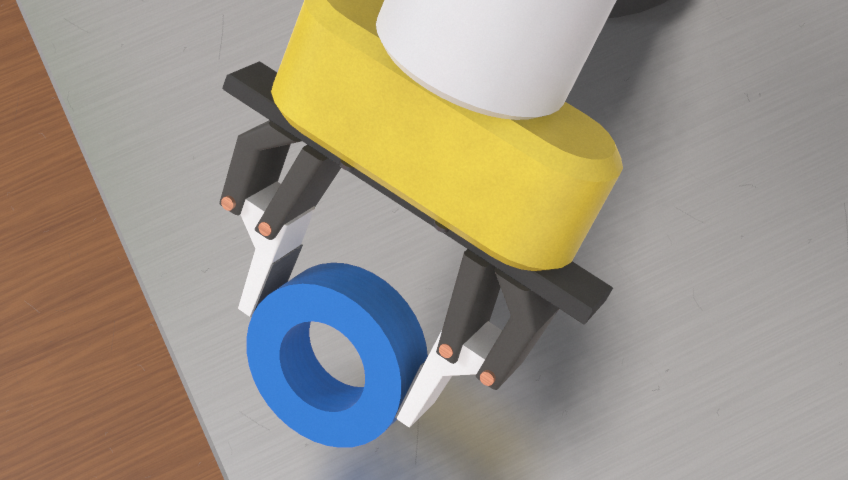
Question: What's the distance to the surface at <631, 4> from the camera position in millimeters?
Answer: 640

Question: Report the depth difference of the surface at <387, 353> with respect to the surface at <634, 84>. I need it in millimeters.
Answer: -218

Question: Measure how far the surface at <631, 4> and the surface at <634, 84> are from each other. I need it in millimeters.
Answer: 38

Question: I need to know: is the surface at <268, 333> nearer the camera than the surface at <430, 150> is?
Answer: no

